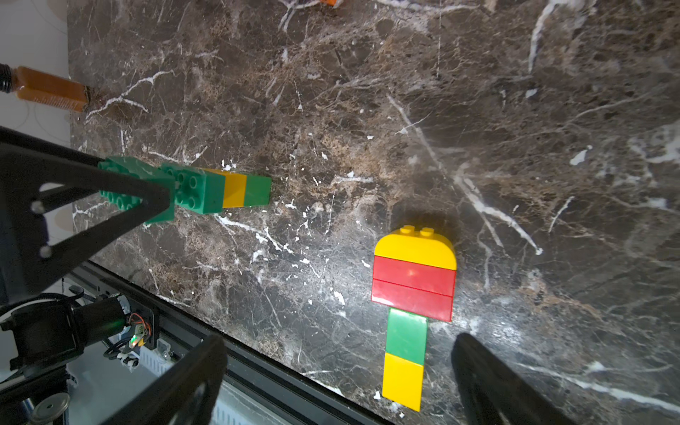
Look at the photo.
Operator: Does the green brick at (x=407, y=325) lie on the left-hand or right-hand side of the gripper?
Robot: right
Operator: In this wrist-cam shot, is the yellow brick at (x=402, y=377) on the left or the right side of the fingers?
Robot: right
Operator: Range to the green brick at (x=407, y=325)? Give it in cm. Number only.
Robot: 19.5
Operator: Quick one: depth of the yellow brick at (x=402, y=377)? Give it in cm. Number only.
Robot: 19.9
